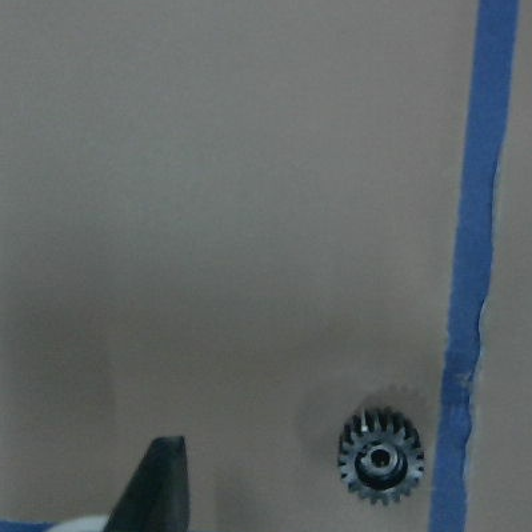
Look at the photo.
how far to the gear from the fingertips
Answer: Approximately 4 mm
